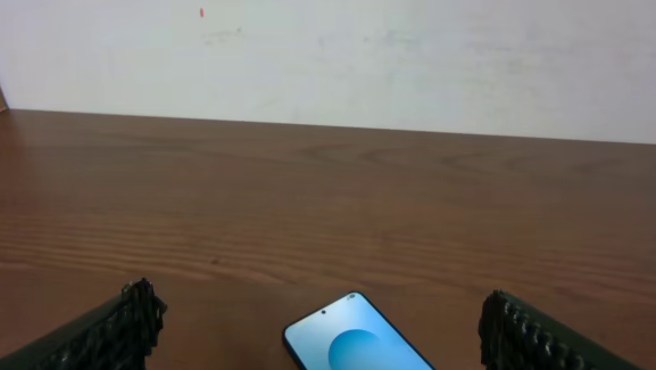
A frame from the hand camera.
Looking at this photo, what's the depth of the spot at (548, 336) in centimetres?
7.7 cm.

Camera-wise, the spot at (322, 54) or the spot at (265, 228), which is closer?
The spot at (265, 228).

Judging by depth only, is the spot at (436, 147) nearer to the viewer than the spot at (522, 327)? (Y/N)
N.

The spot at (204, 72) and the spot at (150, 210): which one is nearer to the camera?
The spot at (150, 210).

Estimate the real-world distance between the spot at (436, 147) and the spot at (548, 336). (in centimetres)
51.0 cm.

